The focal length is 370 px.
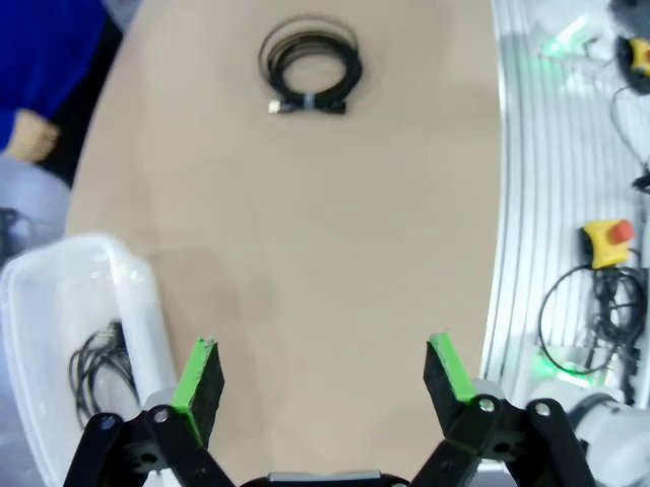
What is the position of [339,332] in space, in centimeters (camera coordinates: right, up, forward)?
(2.0, -9.6, 42.7)

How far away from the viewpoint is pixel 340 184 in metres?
0.444

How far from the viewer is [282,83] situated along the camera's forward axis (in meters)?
0.447

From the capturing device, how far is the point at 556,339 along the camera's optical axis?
552 mm

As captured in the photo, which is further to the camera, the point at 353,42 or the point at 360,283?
the point at 353,42

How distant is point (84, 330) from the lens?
42.9 cm

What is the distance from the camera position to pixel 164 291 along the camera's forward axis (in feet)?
1.439

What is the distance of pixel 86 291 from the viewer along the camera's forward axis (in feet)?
1.415

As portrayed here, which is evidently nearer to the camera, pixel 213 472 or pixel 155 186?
pixel 213 472

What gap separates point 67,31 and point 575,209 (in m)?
0.984

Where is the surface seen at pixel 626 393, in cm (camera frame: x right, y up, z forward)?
(61.3, -28.7, 52.0)

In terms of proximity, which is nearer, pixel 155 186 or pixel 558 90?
pixel 155 186

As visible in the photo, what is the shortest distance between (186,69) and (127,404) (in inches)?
18.89

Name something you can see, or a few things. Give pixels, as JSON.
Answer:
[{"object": "clear plastic bin", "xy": [143, 305]}]

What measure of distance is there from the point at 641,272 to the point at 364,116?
0.630 metres

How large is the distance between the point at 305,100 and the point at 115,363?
40.4 centimetres

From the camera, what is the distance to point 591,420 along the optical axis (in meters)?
0.376

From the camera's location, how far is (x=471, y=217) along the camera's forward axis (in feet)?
1.419
